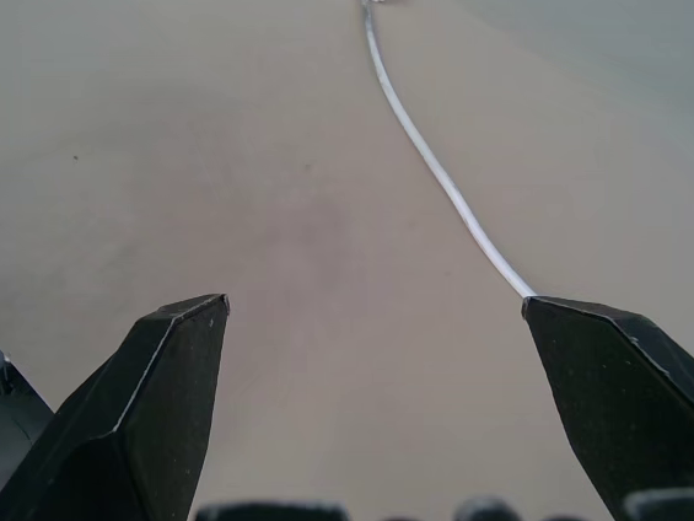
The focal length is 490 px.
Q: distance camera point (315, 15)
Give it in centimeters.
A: 35.8
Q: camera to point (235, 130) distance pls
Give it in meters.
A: 0.293
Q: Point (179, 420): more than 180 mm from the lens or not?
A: no
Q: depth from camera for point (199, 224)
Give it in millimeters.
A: 256
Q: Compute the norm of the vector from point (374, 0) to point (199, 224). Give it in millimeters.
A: 243
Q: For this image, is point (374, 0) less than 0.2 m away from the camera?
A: no
